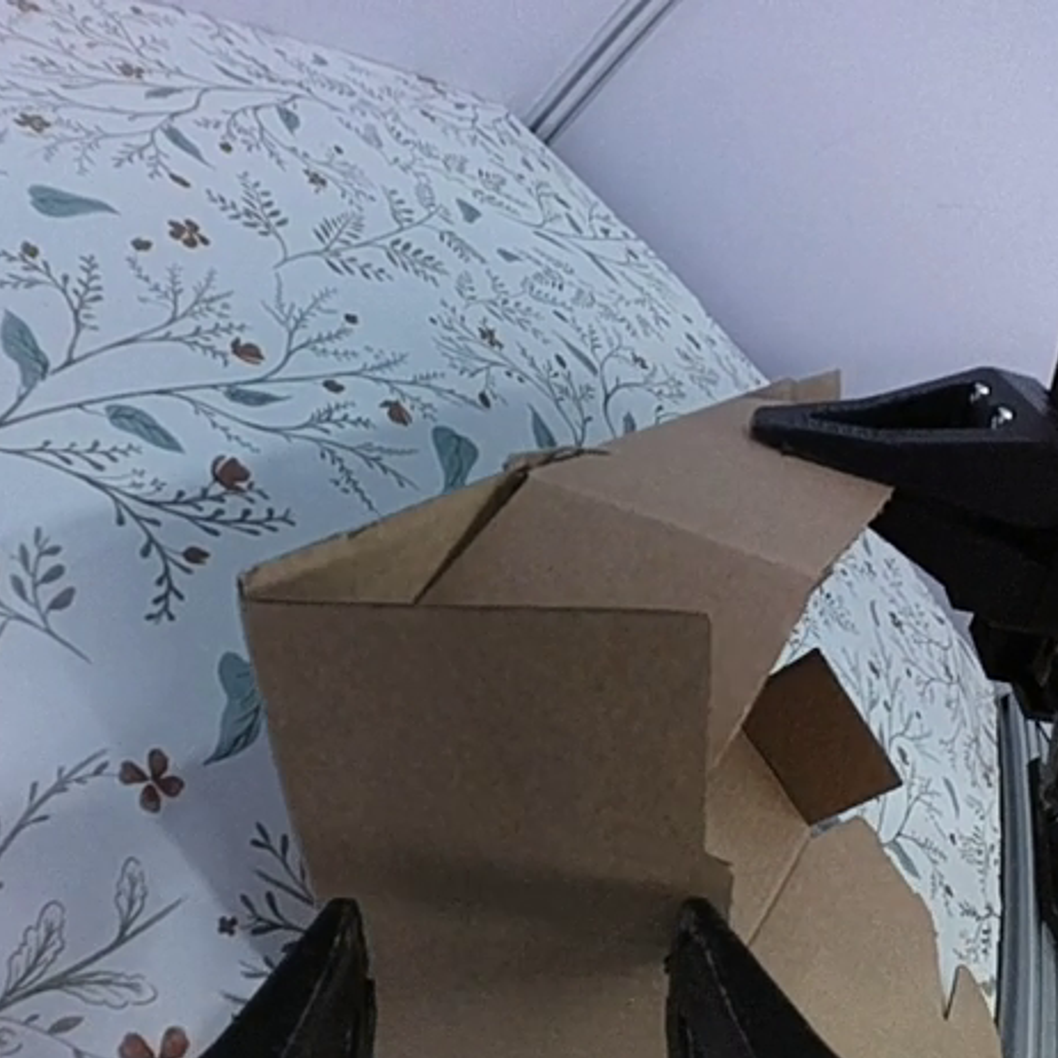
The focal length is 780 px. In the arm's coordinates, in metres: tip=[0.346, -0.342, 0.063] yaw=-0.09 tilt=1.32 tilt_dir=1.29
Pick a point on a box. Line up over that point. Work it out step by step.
Box: at (537, 733)
Going straight down, the gripper lands at: (452, 965)
Offset right in the picture ~ -0.012 m, after correcting for the viewing angle (in raw pixels, the point is right of the landing spot)
Offset up in the picture ~ 0.018 m
Picture right, in the arm's axes = (cos(yaw), sin(yaw)) = (cos(-0.09), sin(-0.09)) = (0.996, -0.090)
Picture up, in the arm's axes = (-sin(yaw), cos(yaw)) = (0.090, 0.996)
Move = offset right * picture right + offset up * picture up = -0.012 * (0.996, -0.090) + 0.018 * (0.090, 0.996) = (-0.010, 0.019) m
New position = tip + move = (0.346, -0.342) + (-0.010, 0.019) = (0.336, -0.323) m
Distance to move = sqrt((-0.010)**2 + 0.019**2) = 0.021 m
Lined up before moving (within 0.02 m)? 0.021 >= 0.02, so no
